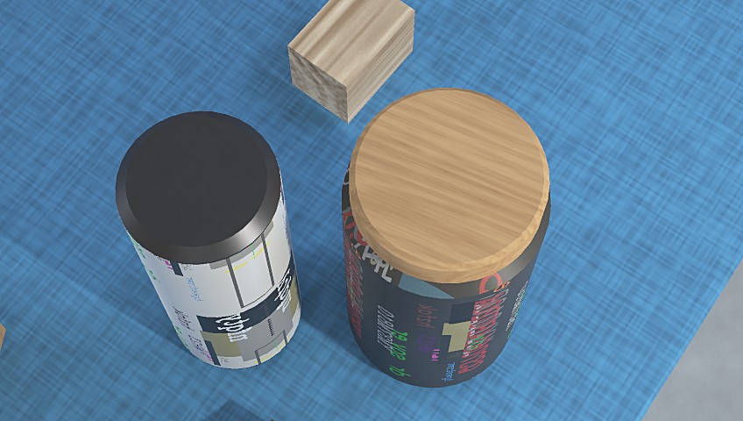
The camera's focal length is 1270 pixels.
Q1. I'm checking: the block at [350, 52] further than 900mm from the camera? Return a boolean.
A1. False

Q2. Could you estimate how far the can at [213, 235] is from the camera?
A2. 396mm.

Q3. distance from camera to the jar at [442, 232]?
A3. 390mm.

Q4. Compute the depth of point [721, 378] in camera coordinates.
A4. 1474mm.

